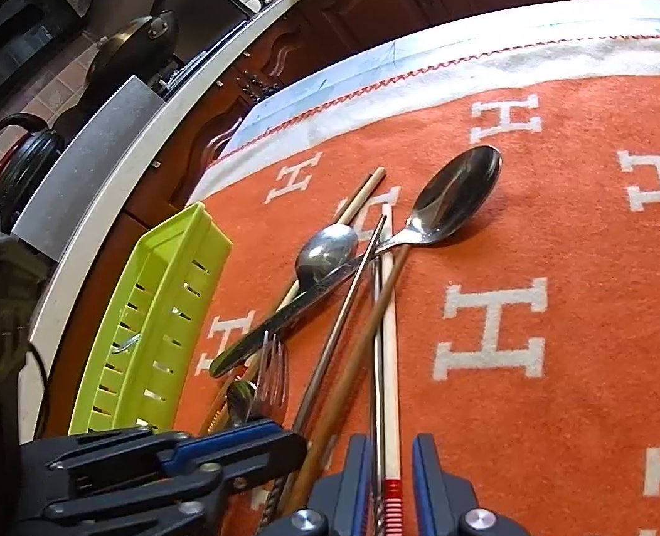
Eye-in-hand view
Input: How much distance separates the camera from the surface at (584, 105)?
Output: 18.4 centimetres
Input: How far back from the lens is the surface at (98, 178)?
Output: 50.1 centimetres
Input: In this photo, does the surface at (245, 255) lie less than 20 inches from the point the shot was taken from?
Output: yes
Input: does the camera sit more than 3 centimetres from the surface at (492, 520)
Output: yes
